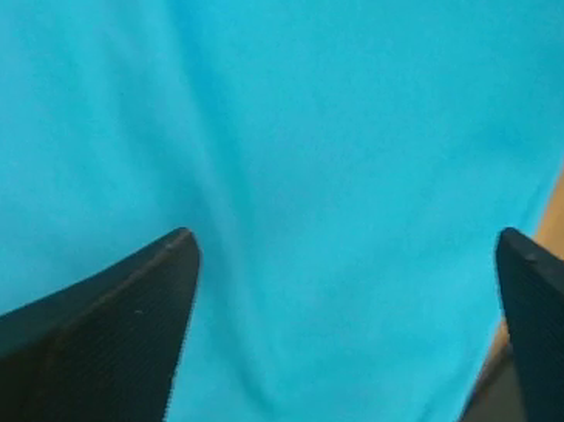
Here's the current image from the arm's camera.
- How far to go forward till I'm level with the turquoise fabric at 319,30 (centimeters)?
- The turquoise fabric at 319,30 is 18.4 cm ahead.
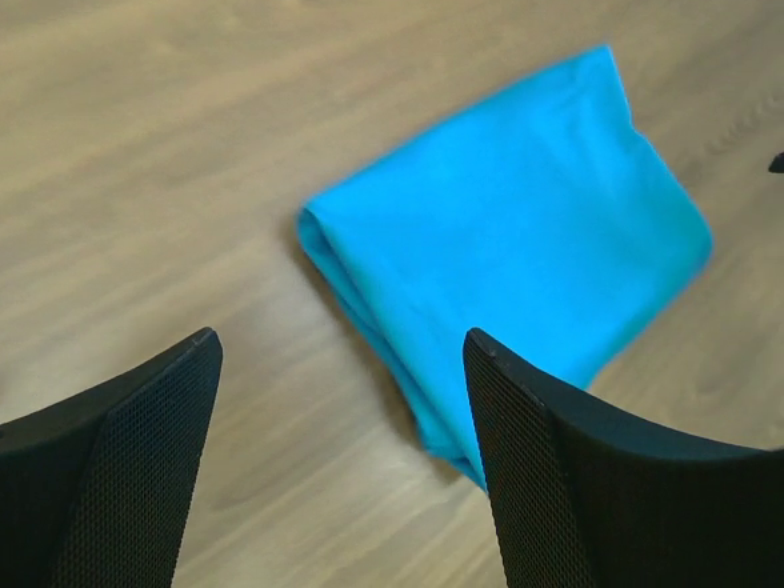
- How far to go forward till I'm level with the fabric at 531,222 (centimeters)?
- The fabric at 531,222 is 16.0 cm ahead.
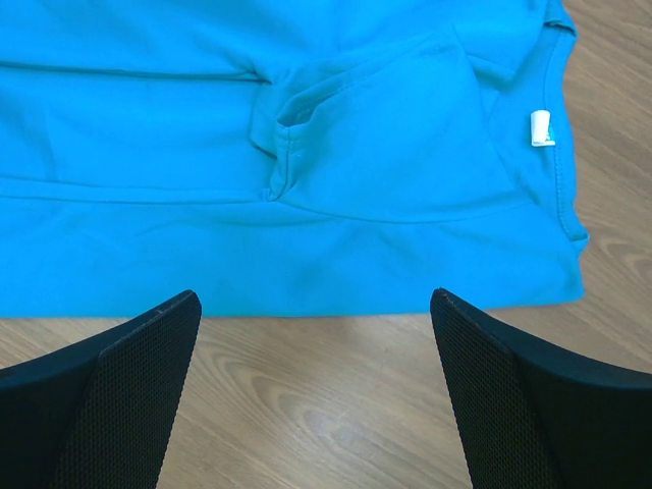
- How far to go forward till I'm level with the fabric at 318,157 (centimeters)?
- The fabric at 318,157 is 13.8 cm ahead.
